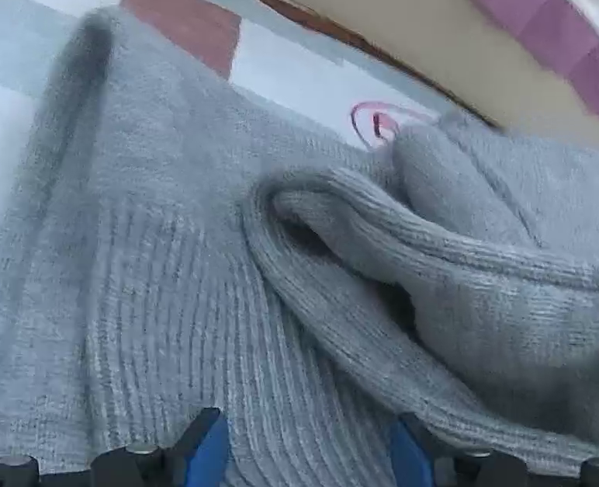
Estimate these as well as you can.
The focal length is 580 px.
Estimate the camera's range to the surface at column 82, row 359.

0.145 m.

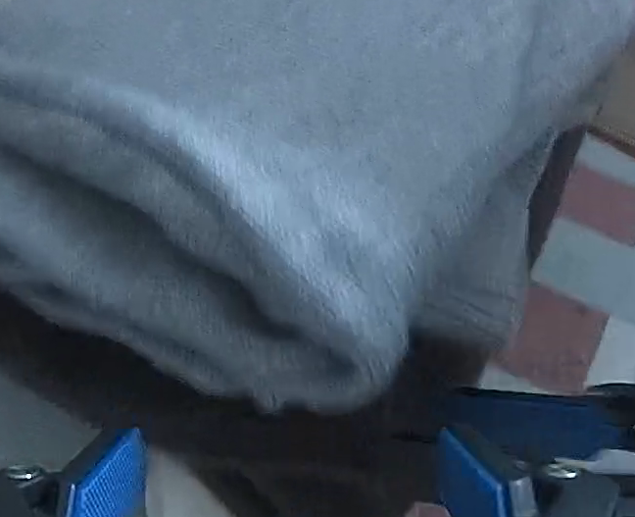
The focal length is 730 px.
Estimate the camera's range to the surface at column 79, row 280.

0.223 m.

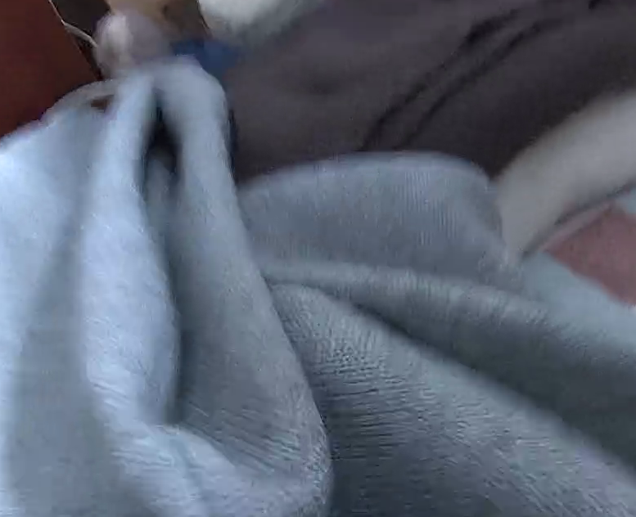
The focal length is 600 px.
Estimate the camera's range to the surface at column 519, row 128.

0.323 m.

